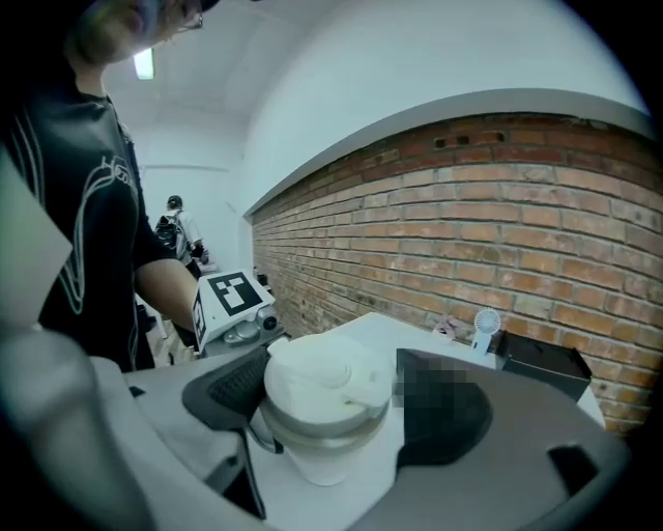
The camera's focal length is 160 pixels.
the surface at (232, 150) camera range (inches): 69.1
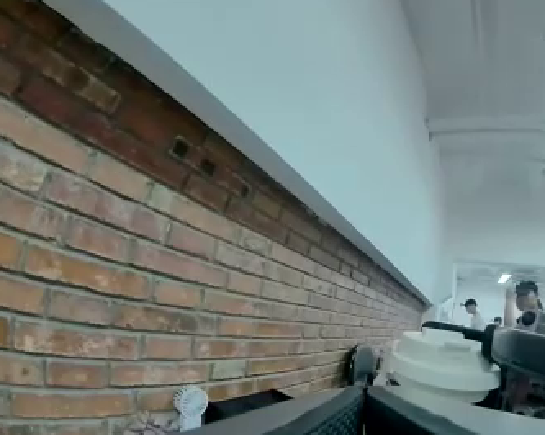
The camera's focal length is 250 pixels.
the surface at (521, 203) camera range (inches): 88.3
